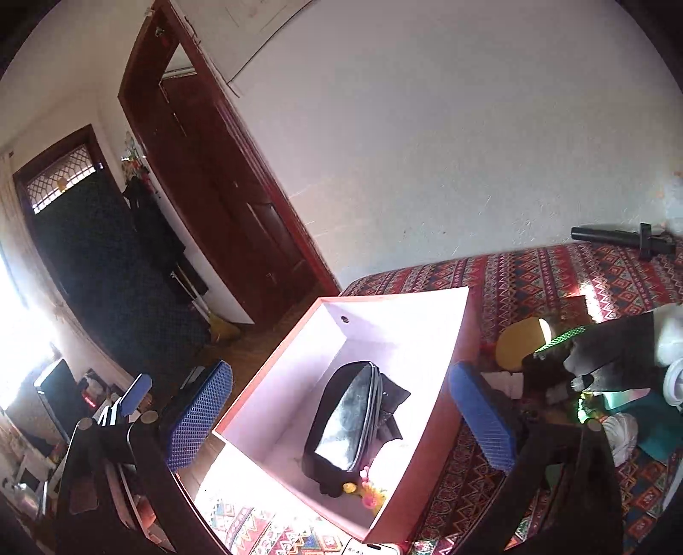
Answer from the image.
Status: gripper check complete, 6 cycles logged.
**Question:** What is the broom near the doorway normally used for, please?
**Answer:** Sweeping floors.

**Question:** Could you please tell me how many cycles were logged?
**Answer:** The status message says that 6 cycles were logged.

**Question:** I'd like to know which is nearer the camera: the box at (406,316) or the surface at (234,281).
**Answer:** the box at (406,316)

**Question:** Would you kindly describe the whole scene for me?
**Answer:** An open box with a pale interior holds a black bag and a small colourful item, with gripper jaws on either side of it. Assorted items are gathered to the right on a patterned fabric. Behind them are a plain wall, a reddish-brown door and bright light coming in from the left.

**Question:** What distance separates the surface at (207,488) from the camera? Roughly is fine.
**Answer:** 0.37 meters

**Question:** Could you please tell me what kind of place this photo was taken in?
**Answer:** It was taken indoors, in a room with pale walls and wooden doors.

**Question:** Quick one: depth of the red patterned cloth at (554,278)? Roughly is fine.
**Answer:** 0.39 meters

